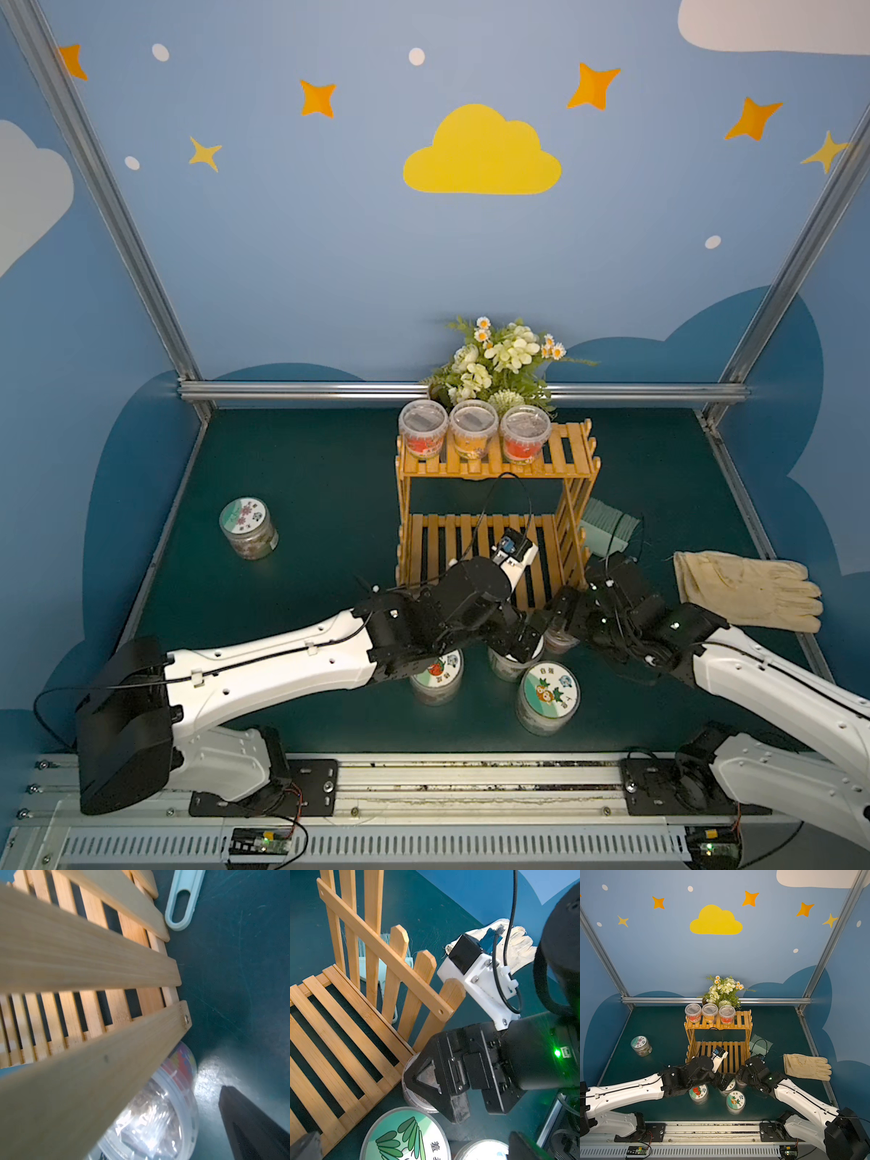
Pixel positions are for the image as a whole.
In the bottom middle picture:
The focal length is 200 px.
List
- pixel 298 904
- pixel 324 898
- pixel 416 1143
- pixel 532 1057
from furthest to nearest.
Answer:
pixel 298 904, pixel 324 898, pixel 416 1143, pixel 532 1057

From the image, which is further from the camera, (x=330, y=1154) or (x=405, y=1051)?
(x=405, y=1051)

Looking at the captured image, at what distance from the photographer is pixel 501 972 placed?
18.5cm

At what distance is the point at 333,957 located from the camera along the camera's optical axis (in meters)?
0.34

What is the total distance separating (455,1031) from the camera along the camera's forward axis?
16.5 cm

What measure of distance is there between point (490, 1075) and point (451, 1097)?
34 millimetres

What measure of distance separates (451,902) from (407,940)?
41.1 cm

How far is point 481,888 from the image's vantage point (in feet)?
1.72

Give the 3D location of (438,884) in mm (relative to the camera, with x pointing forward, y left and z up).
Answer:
(578, -5, 341)

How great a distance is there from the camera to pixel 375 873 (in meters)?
0.16

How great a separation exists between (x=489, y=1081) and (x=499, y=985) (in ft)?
0.24

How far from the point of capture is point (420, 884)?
531 mm

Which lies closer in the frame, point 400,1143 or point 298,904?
point 400,1143

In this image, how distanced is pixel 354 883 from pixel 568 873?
0.43 m

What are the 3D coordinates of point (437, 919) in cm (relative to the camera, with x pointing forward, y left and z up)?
(48.0, -0.3, 20.9)

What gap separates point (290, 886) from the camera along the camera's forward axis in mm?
391

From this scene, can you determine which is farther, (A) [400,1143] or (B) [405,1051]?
(B) [405,1051]

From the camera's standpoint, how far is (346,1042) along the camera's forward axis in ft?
0.90

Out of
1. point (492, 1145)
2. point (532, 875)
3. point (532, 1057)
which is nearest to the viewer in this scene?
point (532, 1057)

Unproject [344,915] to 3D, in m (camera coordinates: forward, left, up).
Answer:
(0.214, 0.101, 0.102)

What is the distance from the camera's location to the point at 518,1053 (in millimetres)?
159

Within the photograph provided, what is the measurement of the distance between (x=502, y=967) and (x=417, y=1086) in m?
0.13

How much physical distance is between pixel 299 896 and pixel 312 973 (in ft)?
0.63
